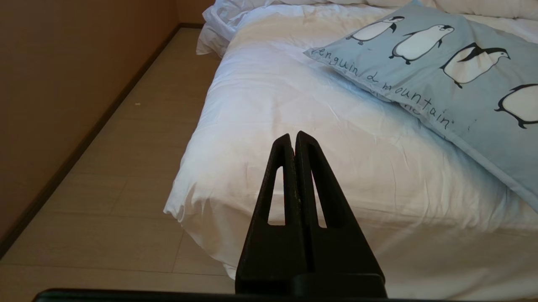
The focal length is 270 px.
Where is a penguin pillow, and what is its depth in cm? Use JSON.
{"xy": [439, 64], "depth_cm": 49.6}
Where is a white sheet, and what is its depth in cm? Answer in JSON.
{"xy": [449, 225], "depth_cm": 45.4}
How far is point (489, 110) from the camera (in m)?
0.43
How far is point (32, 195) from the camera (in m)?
1.05
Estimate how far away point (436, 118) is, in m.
0.49
